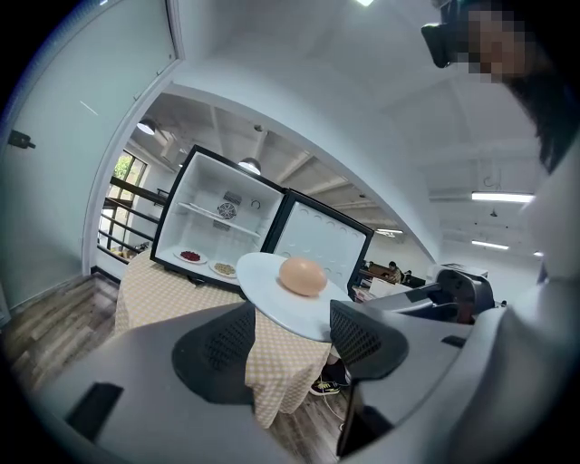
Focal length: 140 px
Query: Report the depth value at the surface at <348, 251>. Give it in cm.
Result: 54.8 centimeters
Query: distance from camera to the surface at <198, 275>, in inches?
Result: 18.0 inches
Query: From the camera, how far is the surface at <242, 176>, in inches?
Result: 19.4 inches
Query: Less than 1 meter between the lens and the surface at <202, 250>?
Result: Yes
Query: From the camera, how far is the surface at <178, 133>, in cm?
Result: 304.5 centimeters
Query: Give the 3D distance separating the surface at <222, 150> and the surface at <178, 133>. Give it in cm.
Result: 159.0 centimeters
